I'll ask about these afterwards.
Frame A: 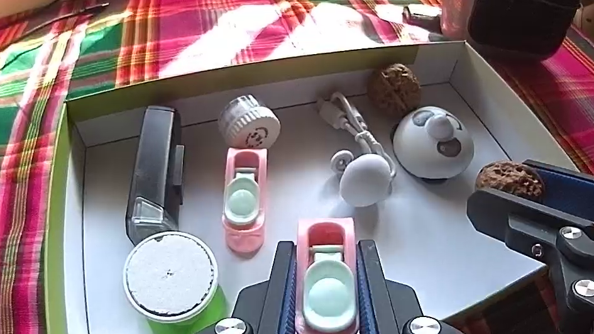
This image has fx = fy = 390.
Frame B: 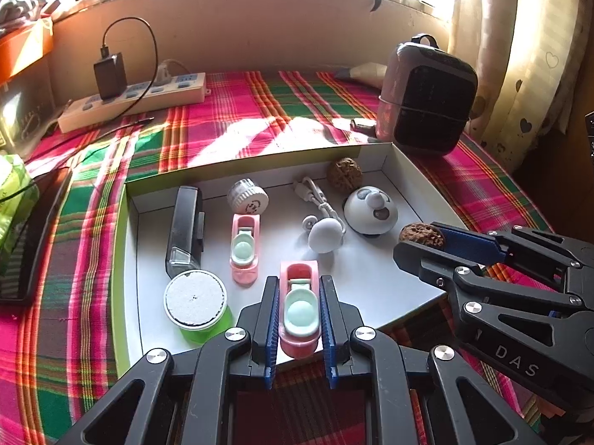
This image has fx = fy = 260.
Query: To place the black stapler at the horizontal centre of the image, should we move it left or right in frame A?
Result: right
